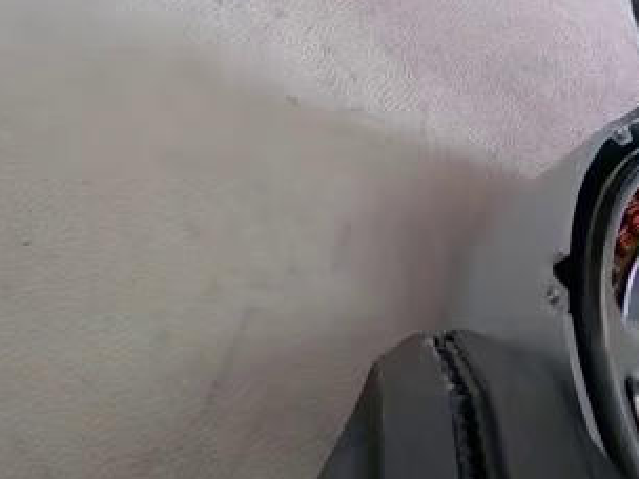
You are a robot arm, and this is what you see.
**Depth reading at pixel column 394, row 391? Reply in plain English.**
About 7.4 cm from the camera.

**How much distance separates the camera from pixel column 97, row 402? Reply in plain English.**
Estimated at 9.7 cm.

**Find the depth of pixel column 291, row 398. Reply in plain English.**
10.6 cm, roughly.

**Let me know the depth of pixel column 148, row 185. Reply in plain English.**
It's about 11.6 cm away.

